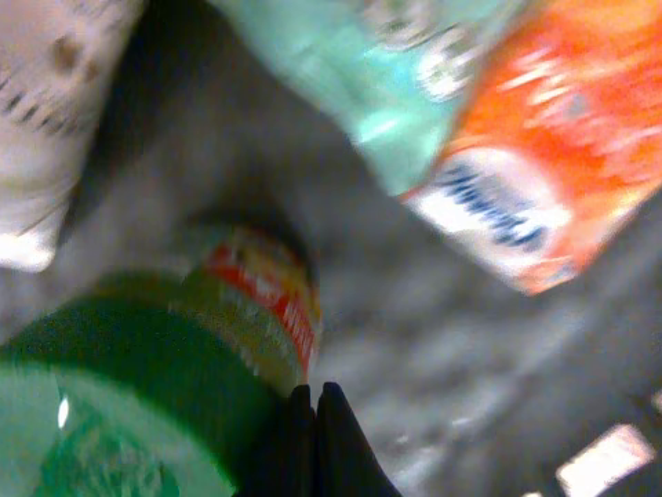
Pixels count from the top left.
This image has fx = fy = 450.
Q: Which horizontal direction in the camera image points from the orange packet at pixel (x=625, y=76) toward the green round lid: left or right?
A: left
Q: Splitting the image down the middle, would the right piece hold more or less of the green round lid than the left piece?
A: less
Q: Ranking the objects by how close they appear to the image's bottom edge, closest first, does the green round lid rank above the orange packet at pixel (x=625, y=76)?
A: yes
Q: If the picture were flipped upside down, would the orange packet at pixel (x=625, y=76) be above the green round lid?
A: no
